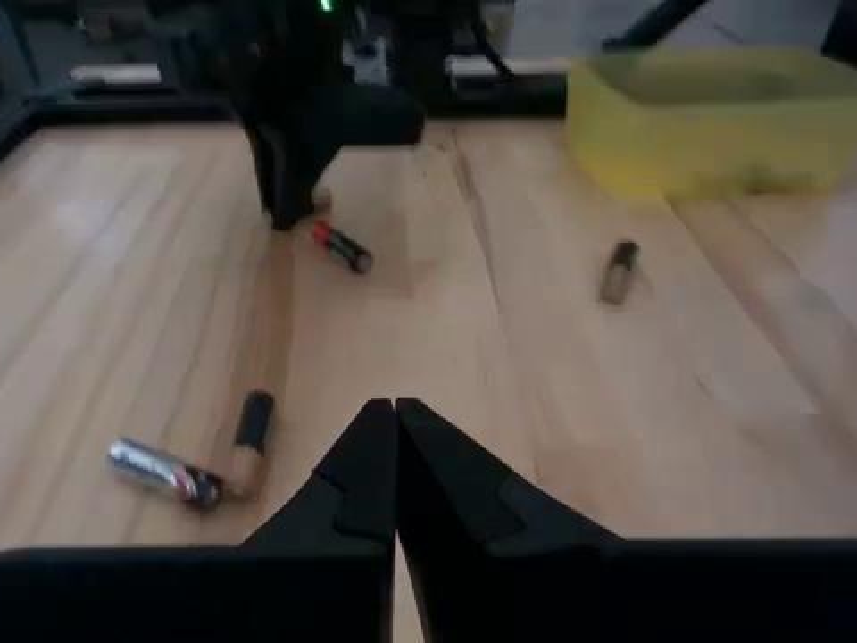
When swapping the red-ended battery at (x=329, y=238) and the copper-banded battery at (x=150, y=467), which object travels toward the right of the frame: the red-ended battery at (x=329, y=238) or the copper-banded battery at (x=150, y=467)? The copper-banded battery
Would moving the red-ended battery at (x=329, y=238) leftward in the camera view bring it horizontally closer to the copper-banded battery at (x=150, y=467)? Yes
